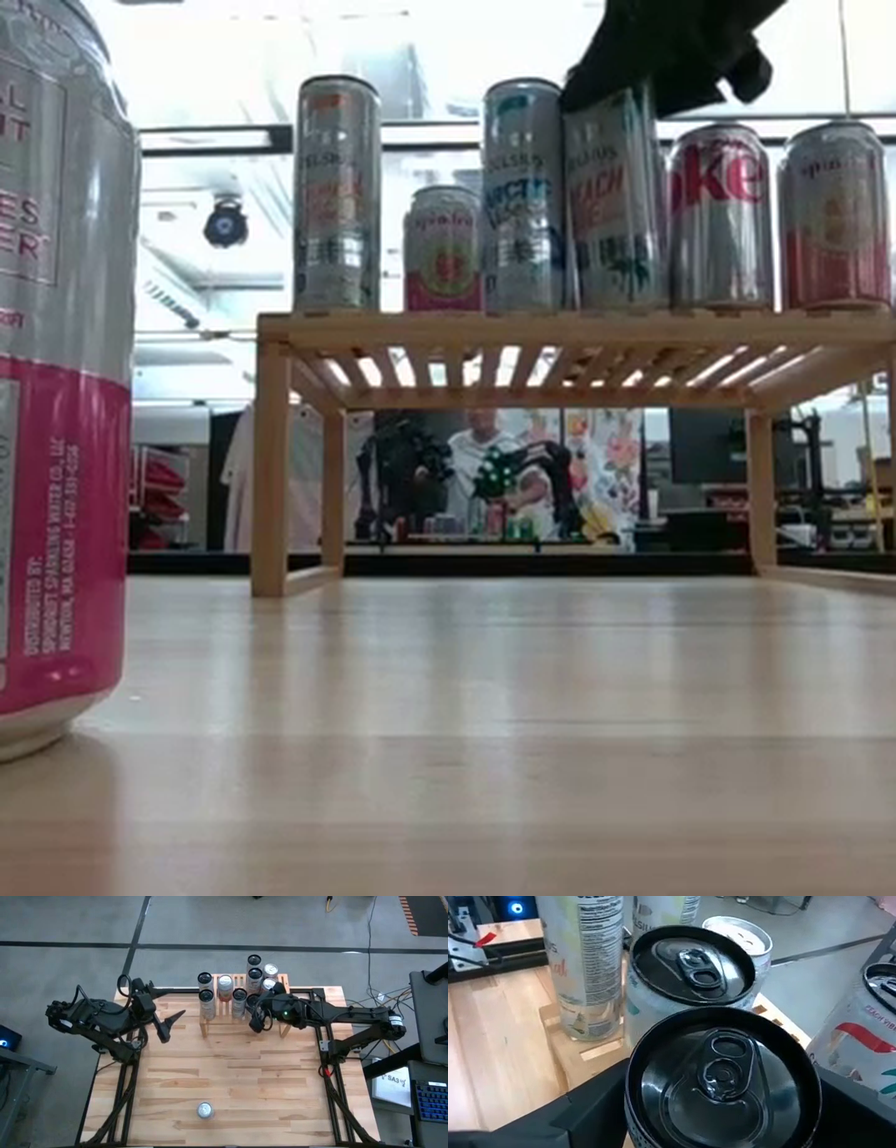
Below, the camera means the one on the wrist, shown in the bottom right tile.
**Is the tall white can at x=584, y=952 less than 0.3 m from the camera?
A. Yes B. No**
A. Yes

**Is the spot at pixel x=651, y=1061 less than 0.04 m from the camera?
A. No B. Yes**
A. No

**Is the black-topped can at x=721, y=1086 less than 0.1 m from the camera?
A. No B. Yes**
B. Yes

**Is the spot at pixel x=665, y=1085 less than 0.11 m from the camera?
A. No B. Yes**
B. Yes

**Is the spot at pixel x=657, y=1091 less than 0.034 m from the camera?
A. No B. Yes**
A. No

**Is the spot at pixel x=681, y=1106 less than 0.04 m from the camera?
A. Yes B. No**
B. No

